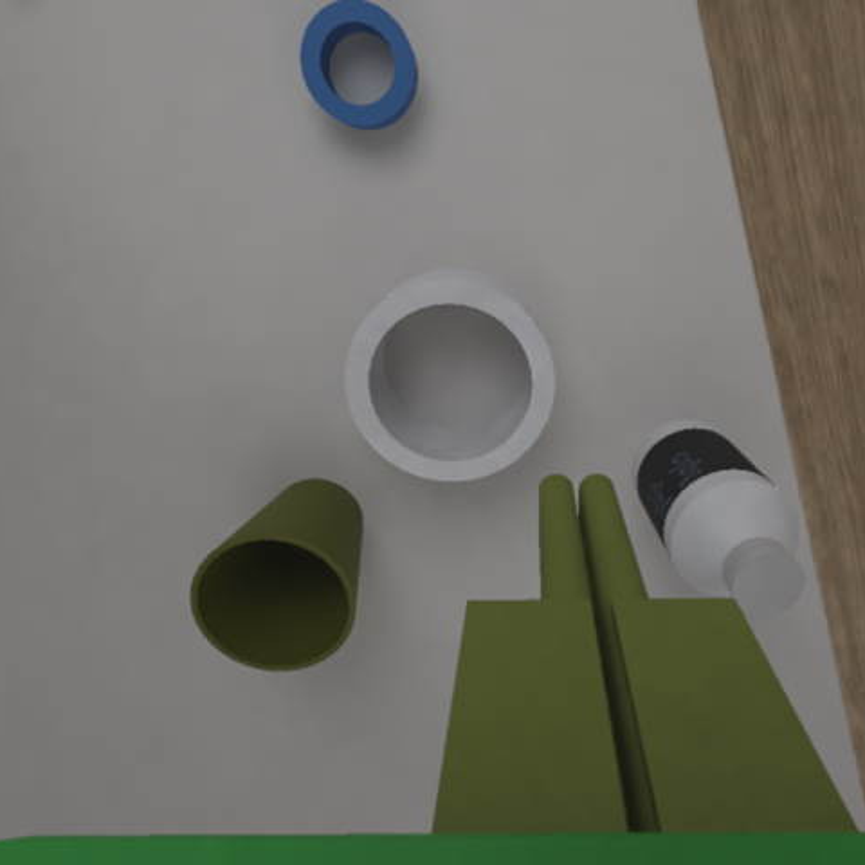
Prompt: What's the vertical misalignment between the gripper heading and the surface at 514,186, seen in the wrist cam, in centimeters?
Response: Up by 7.3 cm.

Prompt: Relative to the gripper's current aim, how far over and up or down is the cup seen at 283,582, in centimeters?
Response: Left by 14.3 cm; down by 12.9 cm.

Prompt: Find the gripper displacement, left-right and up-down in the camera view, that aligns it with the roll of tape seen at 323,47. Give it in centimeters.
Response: Left by 9.9 cm; up by 12.9 cm.

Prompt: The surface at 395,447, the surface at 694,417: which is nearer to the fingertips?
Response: The surface at 395,447.

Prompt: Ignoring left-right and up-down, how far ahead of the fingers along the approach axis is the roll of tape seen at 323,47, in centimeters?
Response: About 19.1 cm.

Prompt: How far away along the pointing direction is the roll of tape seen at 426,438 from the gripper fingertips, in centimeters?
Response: About 18.7 cm.

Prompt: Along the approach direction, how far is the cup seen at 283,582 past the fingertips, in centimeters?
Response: About 17.7 cm.

